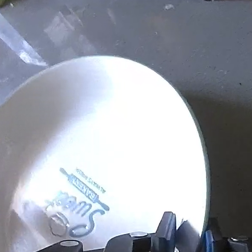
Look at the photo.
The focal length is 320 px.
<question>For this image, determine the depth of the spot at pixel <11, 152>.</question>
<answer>0.221 meters</answer>
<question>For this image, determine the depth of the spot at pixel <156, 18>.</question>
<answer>0.283 meters</answer>
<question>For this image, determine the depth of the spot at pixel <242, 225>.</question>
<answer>0.174 meters</answer>
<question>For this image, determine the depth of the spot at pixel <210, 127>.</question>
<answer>0.211 meters</answer>
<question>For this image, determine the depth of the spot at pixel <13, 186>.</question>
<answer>0.219 meters</answer>
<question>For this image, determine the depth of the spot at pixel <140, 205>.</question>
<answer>0.175 meters</answer>
